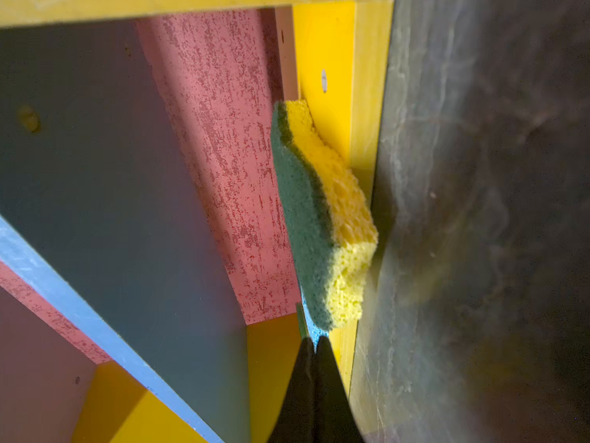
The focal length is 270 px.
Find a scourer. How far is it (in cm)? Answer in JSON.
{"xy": [333, 234], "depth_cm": 9.1}
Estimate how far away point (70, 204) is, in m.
0.114
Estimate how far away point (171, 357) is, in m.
0.184
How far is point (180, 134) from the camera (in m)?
0.420
